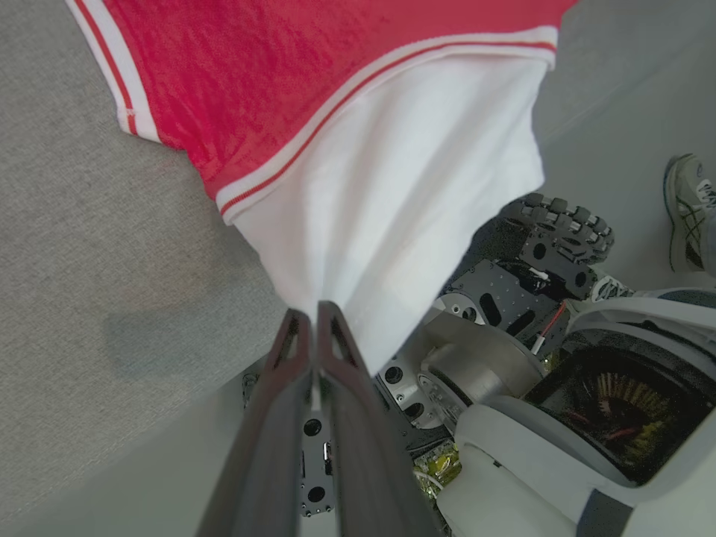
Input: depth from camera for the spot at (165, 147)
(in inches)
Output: 7.7 inches
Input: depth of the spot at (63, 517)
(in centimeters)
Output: 19.7 centimeters
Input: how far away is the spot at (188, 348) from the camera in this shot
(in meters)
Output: 0.220 meters
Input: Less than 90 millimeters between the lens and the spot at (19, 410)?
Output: No
